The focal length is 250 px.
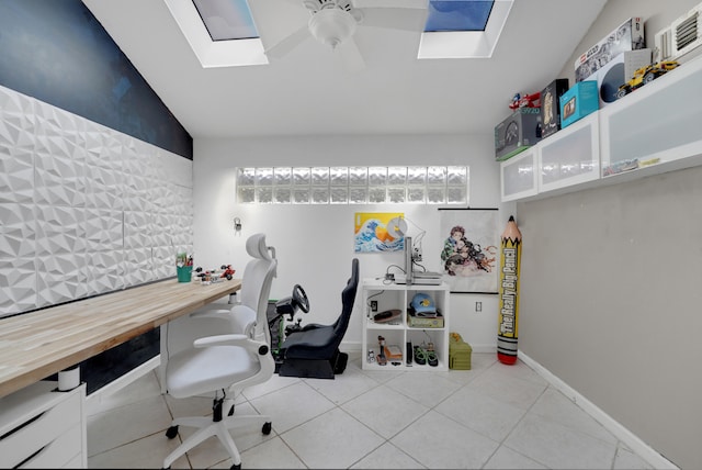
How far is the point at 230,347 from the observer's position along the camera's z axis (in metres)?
1.47

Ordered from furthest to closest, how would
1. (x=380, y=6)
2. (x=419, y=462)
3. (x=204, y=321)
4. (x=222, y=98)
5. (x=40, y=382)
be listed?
(x=222, y=98)
(x=204, y=321)
(x=380, y=6)
(x=40, y=382)
(x=419, y=462)

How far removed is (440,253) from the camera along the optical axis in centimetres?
292

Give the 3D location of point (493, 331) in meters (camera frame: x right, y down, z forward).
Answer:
(1.63, 1.10, 2.89)

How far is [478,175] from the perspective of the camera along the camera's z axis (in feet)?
9.52

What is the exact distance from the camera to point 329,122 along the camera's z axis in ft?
9.12

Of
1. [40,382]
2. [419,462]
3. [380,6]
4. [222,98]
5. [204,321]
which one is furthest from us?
[222,98]

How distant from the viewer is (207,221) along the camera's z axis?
3039 millimetres

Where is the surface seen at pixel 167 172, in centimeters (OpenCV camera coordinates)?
(-189, -64, 258)

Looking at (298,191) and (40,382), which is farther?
(298,191)

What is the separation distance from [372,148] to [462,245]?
5.03ft

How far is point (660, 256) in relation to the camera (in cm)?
147

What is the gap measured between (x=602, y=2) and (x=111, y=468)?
3309mm

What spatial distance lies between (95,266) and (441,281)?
2.95 meters

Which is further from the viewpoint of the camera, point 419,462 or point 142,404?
point 142,404

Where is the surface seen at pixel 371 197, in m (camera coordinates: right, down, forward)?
(0.24, -0.45, 3.00)

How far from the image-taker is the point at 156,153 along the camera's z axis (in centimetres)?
244

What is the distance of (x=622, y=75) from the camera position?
1538mm

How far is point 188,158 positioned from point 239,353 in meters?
2.53

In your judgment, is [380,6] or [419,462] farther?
[380,6]

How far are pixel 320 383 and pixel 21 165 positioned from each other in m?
2.44

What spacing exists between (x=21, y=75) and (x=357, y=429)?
274 centimetres

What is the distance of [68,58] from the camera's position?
69.6 inches
